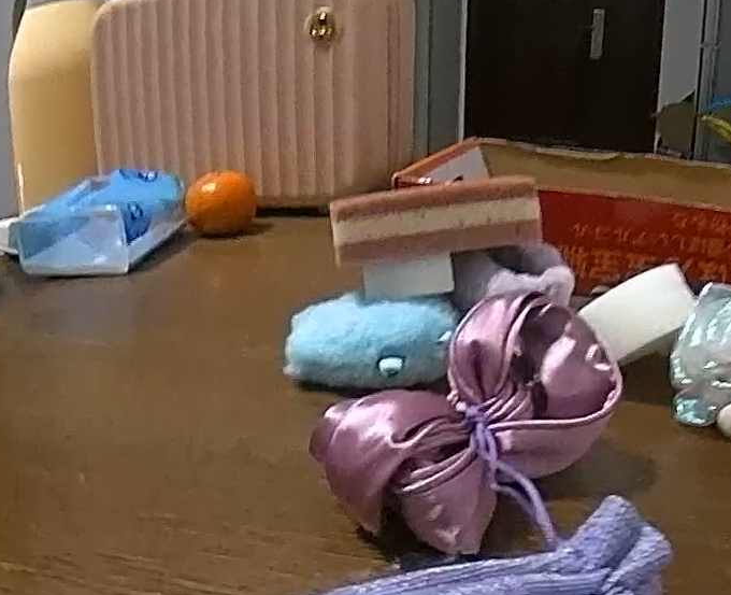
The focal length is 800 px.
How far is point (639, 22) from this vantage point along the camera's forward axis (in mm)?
4579

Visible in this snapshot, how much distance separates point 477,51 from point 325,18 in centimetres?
454.8

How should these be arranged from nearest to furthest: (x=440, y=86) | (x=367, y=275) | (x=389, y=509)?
(x=389, y=509)
(x=367, y=275)
(x=440, y=86)

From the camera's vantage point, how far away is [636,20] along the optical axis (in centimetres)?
457.7

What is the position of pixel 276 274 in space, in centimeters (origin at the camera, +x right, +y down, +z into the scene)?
(-6.4, -1.8, 58.2)

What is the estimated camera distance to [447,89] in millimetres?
4835

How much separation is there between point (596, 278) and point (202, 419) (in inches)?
10.72

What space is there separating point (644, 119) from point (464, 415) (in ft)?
16.13

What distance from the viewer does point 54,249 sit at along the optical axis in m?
0.62

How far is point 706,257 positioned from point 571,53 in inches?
184.32

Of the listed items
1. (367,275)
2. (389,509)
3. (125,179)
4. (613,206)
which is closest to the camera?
(389,509)

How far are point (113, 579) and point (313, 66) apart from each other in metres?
0.55

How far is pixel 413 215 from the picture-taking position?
0.39m

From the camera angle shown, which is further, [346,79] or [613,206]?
[346,79]

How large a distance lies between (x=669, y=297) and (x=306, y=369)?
17.6cm

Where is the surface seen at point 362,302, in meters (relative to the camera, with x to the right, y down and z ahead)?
(-0.001, 0.003, 0.398)

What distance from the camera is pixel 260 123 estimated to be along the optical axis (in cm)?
74.4

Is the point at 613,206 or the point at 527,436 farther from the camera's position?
the point at 613,206

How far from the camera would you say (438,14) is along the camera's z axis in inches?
176.18

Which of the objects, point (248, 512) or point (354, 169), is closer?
point (248, 512)

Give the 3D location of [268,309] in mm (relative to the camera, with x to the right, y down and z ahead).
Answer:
(-62, 6, 512)

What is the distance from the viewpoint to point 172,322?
1.656 feet

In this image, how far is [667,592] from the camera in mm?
235
